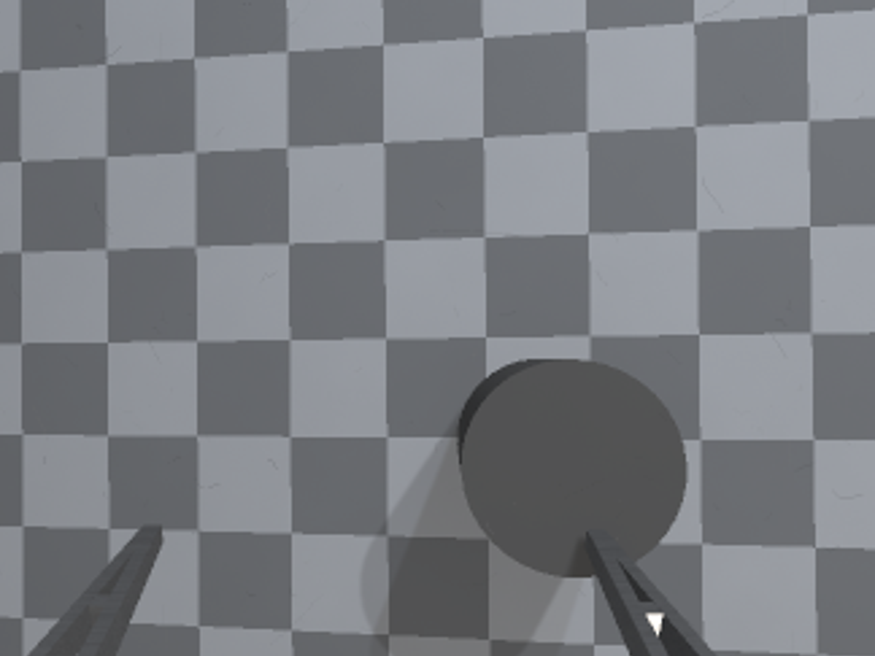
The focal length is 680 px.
**Question:** Is the gripper currently to the right of the cylinder, so that it must move left? True or false?
**Answer:** False

**Question:** Which way should you move, and how far in each direction, so you point directly at point (789, 597) (cm)?
**Answer:** Right by 11.8 cm and down by 4.2 cm

**Question:** How far in front of the end effector tip, along its axis, is the cylinder (cm)?
**Answer:** 0.8 cm

**Question:** For alignment with the cylinder, how much vertical motion in the tool frame does the gripper need (cm)?
**Answer:** Up by 1.4 cm

**Question:** camera to point (789, 597) distance pls
I need it in cm.
**Answer:** 19.1 cm

